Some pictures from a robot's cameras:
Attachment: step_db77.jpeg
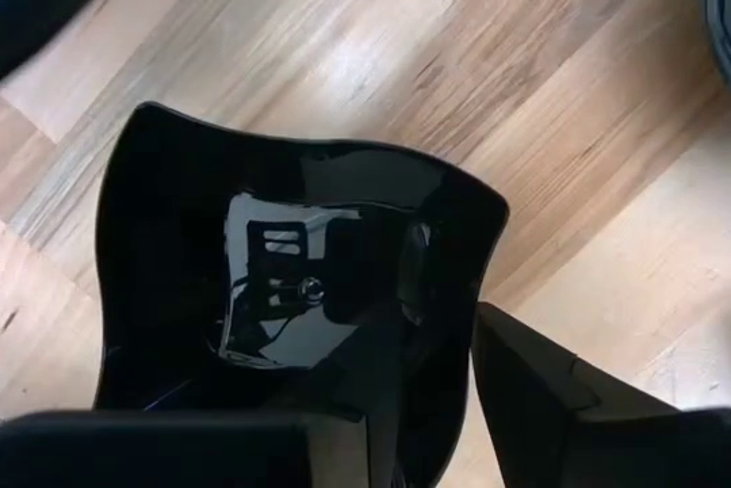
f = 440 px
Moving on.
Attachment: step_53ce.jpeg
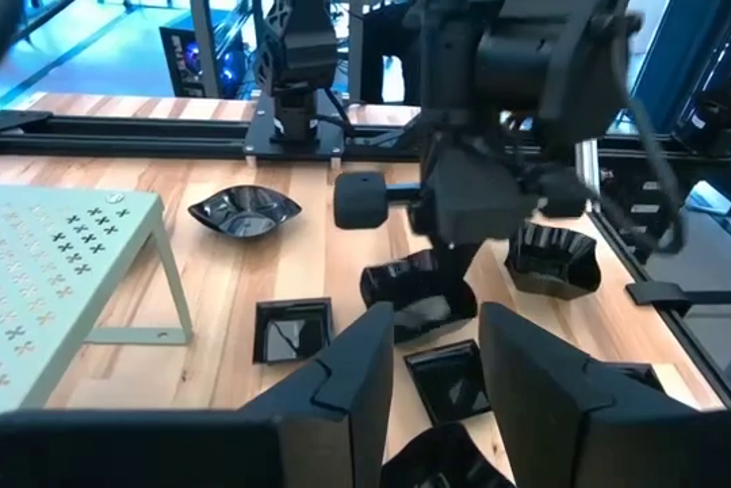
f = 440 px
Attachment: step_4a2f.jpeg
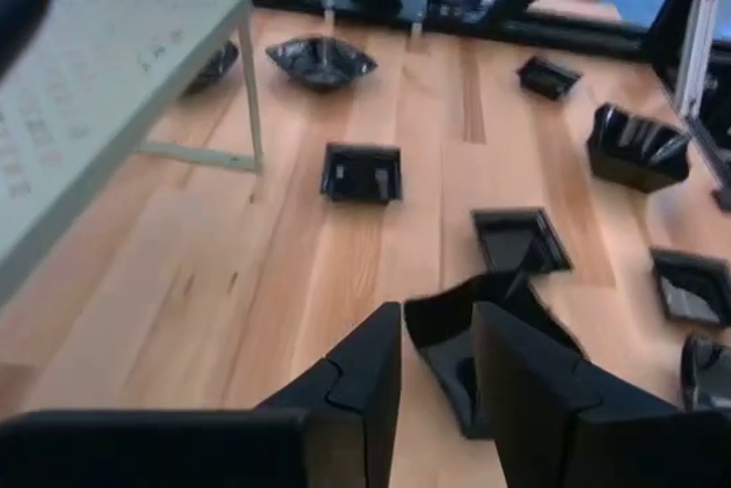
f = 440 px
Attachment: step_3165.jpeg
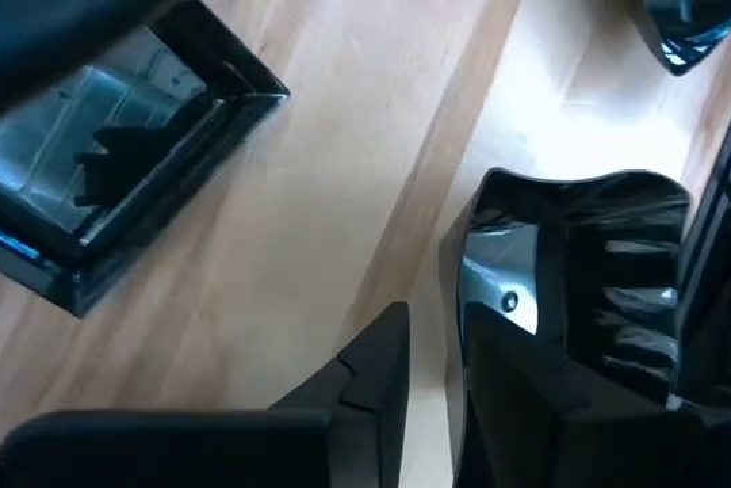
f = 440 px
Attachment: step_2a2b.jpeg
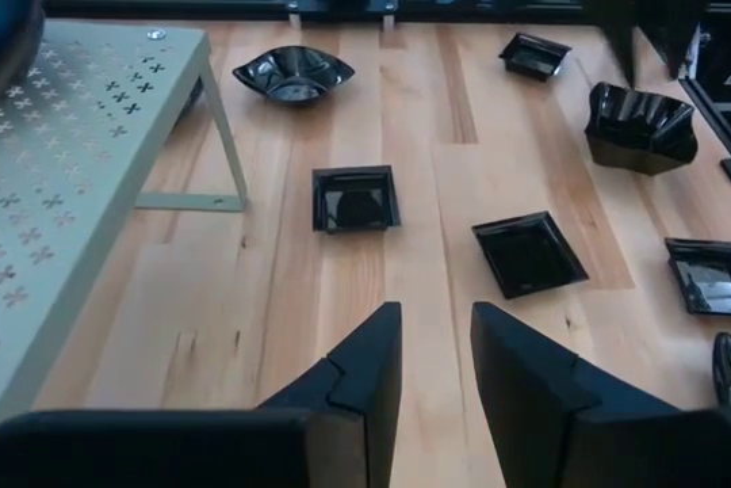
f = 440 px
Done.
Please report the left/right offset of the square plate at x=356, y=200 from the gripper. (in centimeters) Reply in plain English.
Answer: I need to move sideways to line up with the square plate at x=356, y=200, and the move is 4.4 centimeters to the left.
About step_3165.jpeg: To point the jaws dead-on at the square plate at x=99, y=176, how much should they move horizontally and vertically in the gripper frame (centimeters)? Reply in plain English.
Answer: For the TCP to aim directly at the square plate at x=99, y=176, the required in-plane correction is 7.2 centimeters to the left and 3.8 centimeters up.
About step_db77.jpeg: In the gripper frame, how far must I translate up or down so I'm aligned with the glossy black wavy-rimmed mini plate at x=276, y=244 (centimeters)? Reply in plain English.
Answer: The up/down offset of the glossy black wavy-rimmed mini plate at x=276, y=244 from the tool axis, in the gripper's frame, is 1.4 centimeters up.
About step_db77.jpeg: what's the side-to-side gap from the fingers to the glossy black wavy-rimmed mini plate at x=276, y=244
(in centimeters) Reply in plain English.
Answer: Laterally, the glossy black wavy-rimmed mini plate at x=276, y=244 lies away from the gripper tips by 4.5 centimeters to the left.
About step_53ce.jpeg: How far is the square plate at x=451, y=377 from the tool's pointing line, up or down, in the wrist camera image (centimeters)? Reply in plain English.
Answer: Viewed through the wrist-mounted camera, the square plate at x=451, y=377 is displaced vertically from the gripper's boresight by 15.4 centimeters down.
